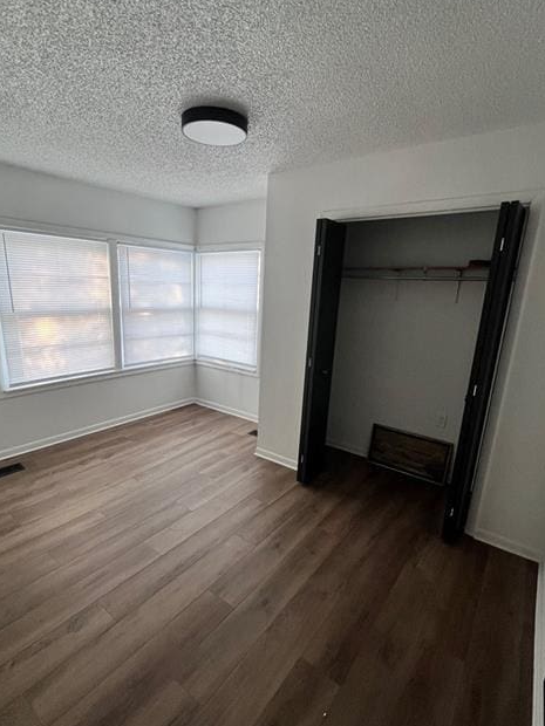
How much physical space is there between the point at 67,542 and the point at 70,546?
0.16 feet

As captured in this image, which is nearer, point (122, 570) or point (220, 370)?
point (122, 570)

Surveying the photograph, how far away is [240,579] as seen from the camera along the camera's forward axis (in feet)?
6.58

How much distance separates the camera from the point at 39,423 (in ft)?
11.2

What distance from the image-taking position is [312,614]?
71.5 inches

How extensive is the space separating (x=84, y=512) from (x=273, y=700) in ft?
5.93

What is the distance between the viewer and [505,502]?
239cm

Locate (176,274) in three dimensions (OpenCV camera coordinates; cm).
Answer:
(-126, -113, 458)

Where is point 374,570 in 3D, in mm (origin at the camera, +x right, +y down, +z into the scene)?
(618, 1281, 2143)

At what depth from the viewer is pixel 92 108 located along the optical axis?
199 centimetres

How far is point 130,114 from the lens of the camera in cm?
205

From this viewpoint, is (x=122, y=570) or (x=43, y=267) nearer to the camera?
(x=122, y=570)

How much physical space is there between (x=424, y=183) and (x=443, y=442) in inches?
83.4

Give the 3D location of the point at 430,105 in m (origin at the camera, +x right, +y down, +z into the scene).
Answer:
(0.81, -1.32, 1.94)

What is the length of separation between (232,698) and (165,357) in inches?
148

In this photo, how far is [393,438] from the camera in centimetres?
345

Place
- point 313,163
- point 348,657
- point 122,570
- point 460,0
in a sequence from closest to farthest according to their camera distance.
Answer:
point 460,0 < point 348,657 < point 122,570 < point 313,163

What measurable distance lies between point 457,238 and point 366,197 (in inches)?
37.2

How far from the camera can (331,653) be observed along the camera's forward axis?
1619 mm

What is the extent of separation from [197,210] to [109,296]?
168 cm

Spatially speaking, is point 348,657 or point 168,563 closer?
point 348,657

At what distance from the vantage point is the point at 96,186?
3.60 m

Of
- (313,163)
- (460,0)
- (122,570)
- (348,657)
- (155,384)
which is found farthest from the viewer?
(155,384)
